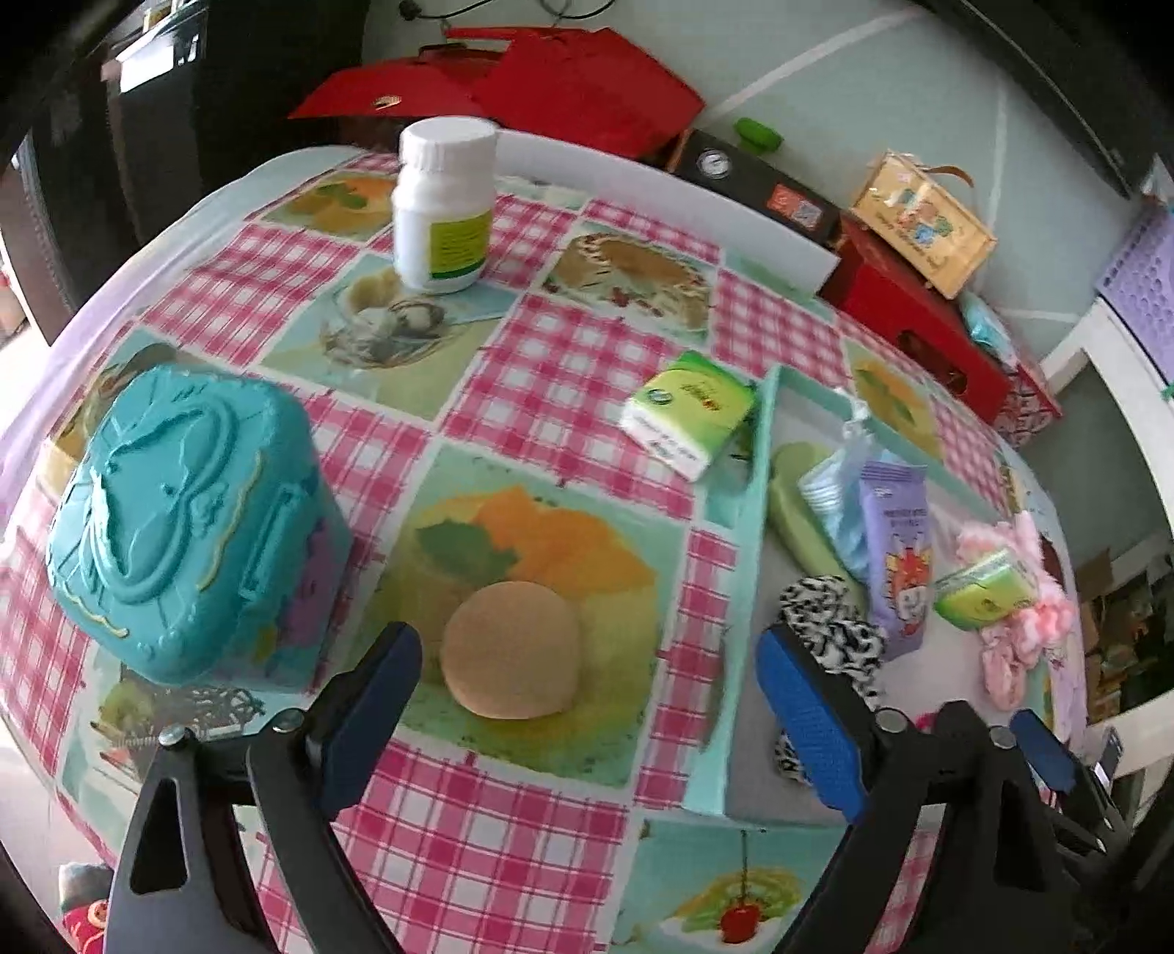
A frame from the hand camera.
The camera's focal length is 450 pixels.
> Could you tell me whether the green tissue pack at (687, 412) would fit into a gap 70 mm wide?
Yes
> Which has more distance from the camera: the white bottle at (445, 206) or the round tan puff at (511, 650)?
white bottle
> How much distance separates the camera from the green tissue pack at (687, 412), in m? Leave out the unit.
0.201
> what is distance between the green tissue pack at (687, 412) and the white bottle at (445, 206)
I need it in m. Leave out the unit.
0.162
